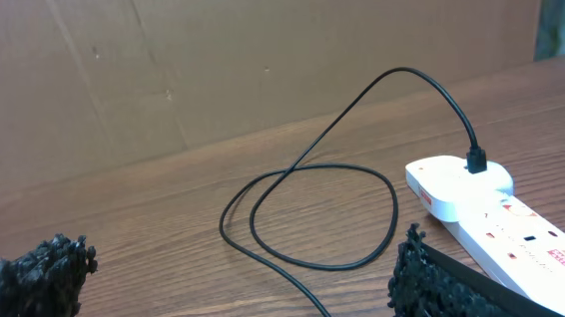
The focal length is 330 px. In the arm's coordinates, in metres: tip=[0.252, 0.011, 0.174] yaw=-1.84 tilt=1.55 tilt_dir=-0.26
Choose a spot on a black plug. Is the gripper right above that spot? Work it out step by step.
Black plug: pixel (477, 158)
Spot straight below the gripper: below the image
Gap right in the image ≈ 0.195 m
Gap up in the image ≈ 0.205 m
Image right, in the arm's axes = (cos(yaw), sin(yaw)) = (cos(-1.84), sin(-1.84)) = (-0.266, -0.964)
Image up, in the arm's axes = (-sin(yaw), cos(yaw)) = (0.964, -0.266)
Move = gap right * image right + gap up * image up = 0.195 * (-0.266, -0.964) + 0.205 * (0.964, -0.266) = (0.146, -0.243) m
New position = tip + move = (0.252, 0.011) + (0.146, -0.243) = (0.398, -0.232) m
Length of the move = sqrt(0.146^2 + (-0.243)^2) = 0.283 m
Lined up (within 0.02 m)? 0.283 >= 0.02, so no
